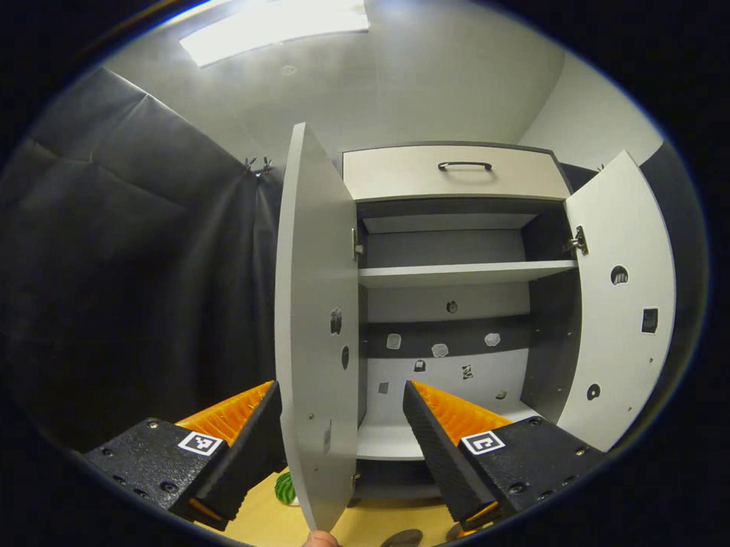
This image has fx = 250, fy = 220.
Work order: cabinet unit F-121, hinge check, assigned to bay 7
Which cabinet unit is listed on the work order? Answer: F-121
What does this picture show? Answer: A two-jawed gripper with orange inner parts faces a white and grey cabinet with its doors open, next to a black curtain, while a person's fingertip shows at the bottom edge.
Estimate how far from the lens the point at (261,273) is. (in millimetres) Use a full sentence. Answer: The depth of the point at (261,273) is 831 millimeters.
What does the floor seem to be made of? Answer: Light wood or wood-look laminate
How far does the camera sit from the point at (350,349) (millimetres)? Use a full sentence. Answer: The camera sees the point at (350,349) at a depth of 373 millimeters.
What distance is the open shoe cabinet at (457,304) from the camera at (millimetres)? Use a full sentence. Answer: The distance between the lens and the open shoe cabinet at (457,304) is 612 millimeters.
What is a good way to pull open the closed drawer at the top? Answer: Grip its dark handle and pull gently
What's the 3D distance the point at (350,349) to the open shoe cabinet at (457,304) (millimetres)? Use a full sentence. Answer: The point at (350,349) and the open shoe cabinet at (457,304) are 364 millimeters apart.
